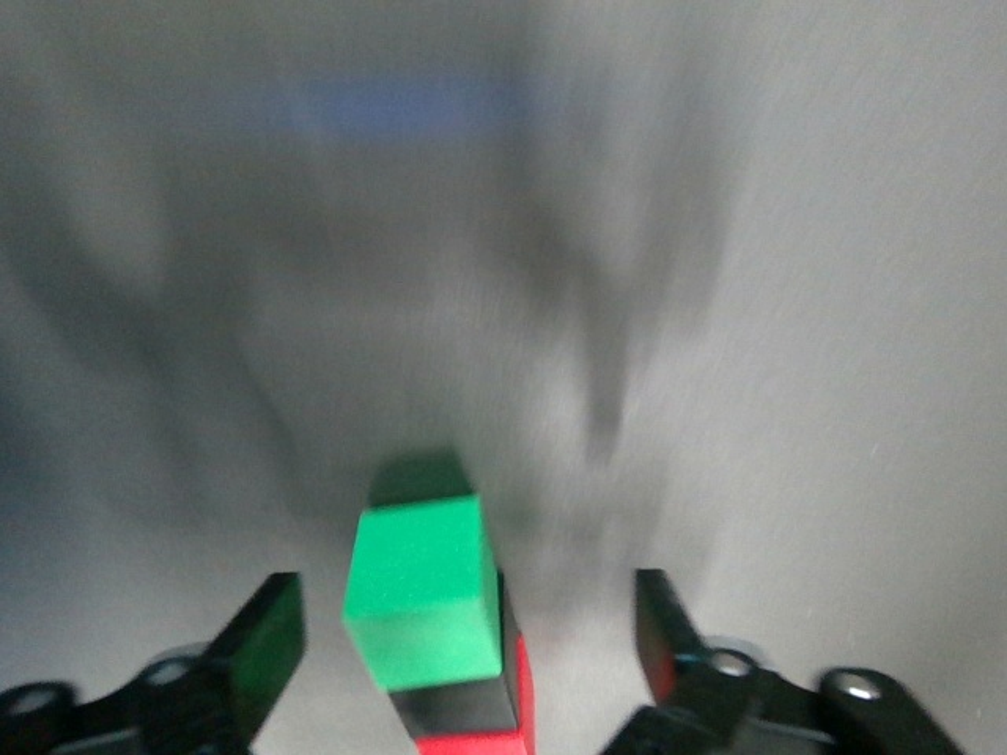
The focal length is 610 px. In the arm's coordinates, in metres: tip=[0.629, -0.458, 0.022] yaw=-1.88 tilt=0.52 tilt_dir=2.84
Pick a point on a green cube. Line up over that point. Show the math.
Green cube: at (420, 609)
Going straight down, the gripper lands at: (470, 614)
Gap right in the image ≈ -0.010 m
Gap up in the image ≈ 0.023 m
Image right, in the arm's axes = (cos(yaw), sin(yaw)) = (cos(-1.88), sin(-1.88)) = (-0.304, -0.953)
Image up, in the arm's axes = (-sin(yaw), cos(yaw)) = (0.953, -0.304)
Move = gap right × image right + gap up × image up = -0.010 × (-0.304, -0.953) + 0.023 × (0.953, -0.304) = (0.025, 0.003) m
Goal = tip + move = (0.629, -0.458) + (0.025, 0.003) = (0.654, -0.455) m
Distance to move = √(0.025² + 0.003²) = 0.025 m
Lined up before the move (within 0.02 m)? 0.025 ≥ 0.02, so no
